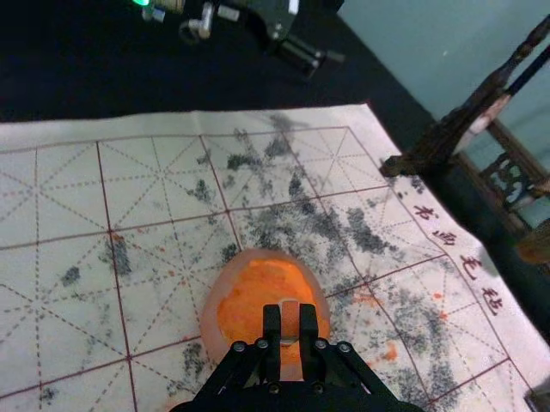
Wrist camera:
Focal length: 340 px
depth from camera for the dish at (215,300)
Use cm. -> I'd estimate 24.1 cm.
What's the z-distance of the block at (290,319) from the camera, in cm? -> Depth: 15.2 cm.
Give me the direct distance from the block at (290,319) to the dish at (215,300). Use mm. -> Looks like 103 mm.
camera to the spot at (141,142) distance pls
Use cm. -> It's roughly 33.2 cm from the lens.
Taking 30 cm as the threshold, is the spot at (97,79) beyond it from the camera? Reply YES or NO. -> YES
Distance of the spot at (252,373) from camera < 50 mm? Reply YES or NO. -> NO
